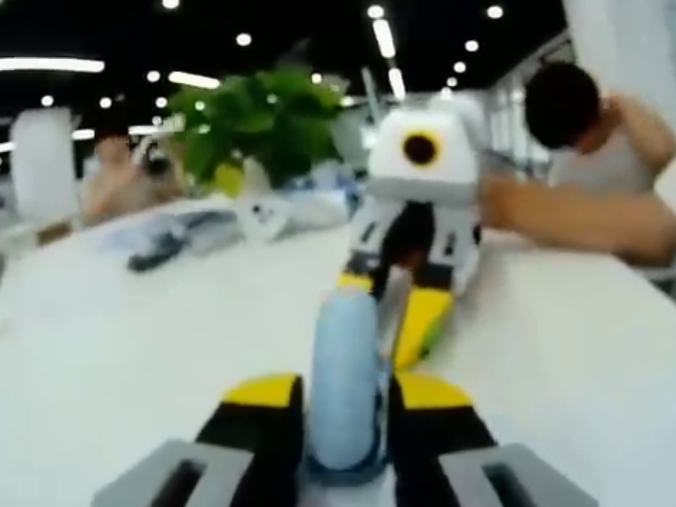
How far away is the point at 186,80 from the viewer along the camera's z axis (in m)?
4.15

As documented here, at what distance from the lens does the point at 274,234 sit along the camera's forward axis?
397 mm

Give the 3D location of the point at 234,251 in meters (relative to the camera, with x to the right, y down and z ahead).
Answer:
(-0.134, -0.002, 0.379)

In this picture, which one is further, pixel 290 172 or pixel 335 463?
pixel 290 172

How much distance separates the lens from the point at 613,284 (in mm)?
177

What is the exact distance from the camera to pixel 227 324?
20.7 cm

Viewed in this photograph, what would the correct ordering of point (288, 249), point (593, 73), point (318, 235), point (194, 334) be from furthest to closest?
point (593, 73) → point (318, 235) → point (288, 249) → point (194, 334)

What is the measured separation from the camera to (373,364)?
0.10 meters

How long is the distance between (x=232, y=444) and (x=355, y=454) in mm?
38

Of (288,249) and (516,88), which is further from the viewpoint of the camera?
(516,88)

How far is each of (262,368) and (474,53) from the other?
5.86 m

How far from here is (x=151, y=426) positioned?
112 millimetres

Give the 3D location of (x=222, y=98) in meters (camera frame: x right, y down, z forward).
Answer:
(-0.172, -0.223, 0.382)

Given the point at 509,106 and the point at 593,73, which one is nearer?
the point at 593,73

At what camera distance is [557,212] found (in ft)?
0.82

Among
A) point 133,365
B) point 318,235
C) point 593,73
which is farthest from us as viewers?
point 593,73

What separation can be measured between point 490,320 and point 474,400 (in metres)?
0.07

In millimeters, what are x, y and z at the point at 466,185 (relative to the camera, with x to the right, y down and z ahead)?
(89, -47, 196)

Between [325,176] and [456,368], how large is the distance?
39.0cm

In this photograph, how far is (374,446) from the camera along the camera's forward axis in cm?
9.2

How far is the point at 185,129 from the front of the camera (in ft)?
1.36

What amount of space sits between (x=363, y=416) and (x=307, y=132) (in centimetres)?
40.4

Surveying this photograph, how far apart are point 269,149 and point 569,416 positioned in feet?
1.44
